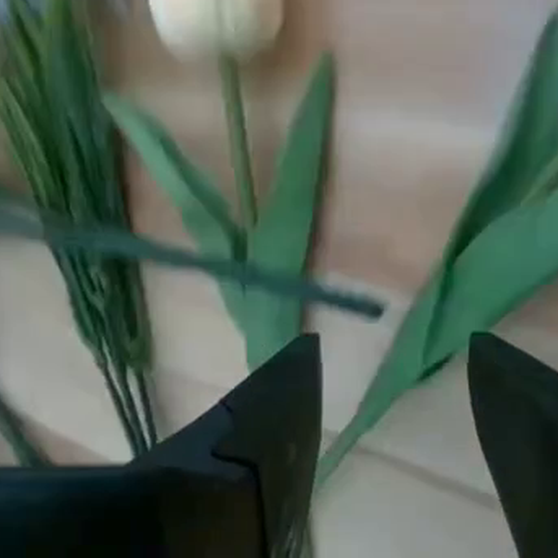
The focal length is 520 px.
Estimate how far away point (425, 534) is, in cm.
14.0
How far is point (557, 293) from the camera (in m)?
0.119
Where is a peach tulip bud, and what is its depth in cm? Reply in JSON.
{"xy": [217, 10], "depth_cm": 12.7}
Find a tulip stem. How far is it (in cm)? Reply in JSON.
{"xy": [228, 64], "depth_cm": 14.2}
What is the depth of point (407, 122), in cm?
13.1
